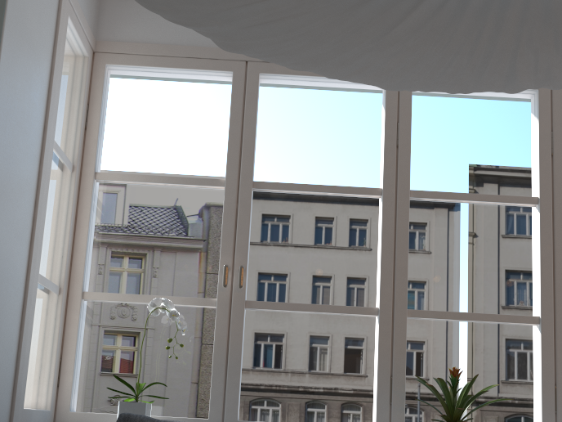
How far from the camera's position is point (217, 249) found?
60559mm

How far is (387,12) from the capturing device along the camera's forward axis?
1.07 meters

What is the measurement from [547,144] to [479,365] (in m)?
51.0

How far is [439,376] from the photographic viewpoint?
178ft

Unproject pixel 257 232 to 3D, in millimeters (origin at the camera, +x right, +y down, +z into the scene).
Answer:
(-1968, 1856, 61284)

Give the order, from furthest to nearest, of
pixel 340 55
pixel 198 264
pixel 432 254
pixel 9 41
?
1. pixel 198 264
2. pixel 432 254
3. pixel 9 41
4. pixel 340 55

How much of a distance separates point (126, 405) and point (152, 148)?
28.7 meters

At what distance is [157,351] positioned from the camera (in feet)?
194

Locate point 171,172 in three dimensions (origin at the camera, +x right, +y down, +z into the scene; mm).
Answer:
(-4602, -1592, 30710)

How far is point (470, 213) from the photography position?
5416 centimetres

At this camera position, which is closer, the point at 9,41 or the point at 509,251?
the point at 9,41

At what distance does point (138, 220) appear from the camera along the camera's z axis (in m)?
61.9

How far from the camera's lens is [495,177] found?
177ft

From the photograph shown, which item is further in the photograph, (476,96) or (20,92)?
(476,96)

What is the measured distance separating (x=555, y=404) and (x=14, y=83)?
2.40 meters

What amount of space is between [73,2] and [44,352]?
53.9ft

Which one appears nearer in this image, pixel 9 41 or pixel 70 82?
pixel 9 41

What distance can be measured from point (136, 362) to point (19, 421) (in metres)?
58.9

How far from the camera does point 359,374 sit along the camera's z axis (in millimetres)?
56219

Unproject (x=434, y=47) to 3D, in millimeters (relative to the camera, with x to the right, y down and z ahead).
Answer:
(238, -249, 1152)

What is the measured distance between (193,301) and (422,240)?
55.5 m

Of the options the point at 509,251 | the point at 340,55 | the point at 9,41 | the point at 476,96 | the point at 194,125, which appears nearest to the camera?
the point at 340,55

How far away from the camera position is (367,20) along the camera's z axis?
1.08 meters
